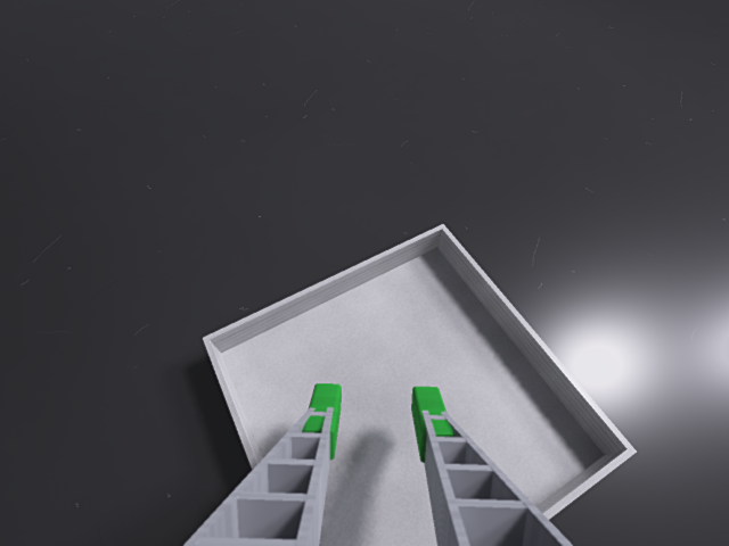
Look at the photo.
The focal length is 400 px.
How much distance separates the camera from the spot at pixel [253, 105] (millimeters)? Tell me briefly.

The range from the camera to the spot at pixel [253, 105] is 262mm.

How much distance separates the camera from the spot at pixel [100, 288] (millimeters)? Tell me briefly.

The range from the camera to the spot at pixel [100, 288] is 190mm.

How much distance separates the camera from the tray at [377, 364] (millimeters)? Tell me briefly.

The range from the camera to the tray at [377, 364] is 167mm.

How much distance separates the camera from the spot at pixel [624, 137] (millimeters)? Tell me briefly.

The range from the camera to the spot at pixel [624, 137] is 246mm.

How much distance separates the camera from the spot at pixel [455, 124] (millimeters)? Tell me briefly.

The range from the camera to the spot at pixel [455, 124] is 252mm.

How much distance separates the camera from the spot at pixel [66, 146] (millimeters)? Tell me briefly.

The range from the camera to the spot at pixel [66, 146] is 241mm.

